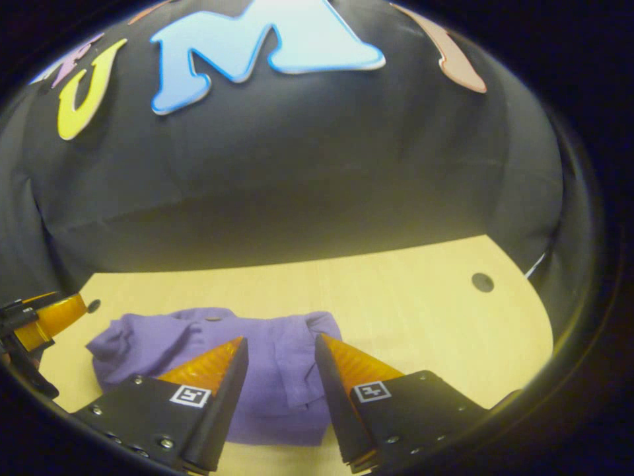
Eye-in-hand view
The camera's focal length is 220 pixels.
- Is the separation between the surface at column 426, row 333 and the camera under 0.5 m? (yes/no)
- yes
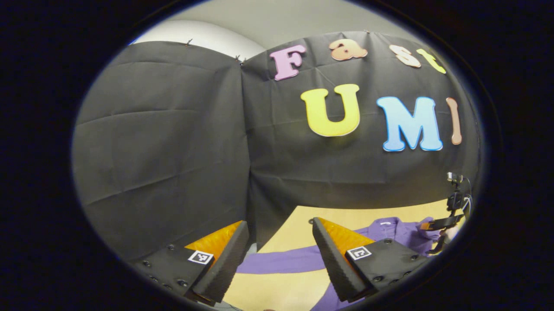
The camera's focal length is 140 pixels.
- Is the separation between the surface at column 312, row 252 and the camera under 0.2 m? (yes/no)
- no
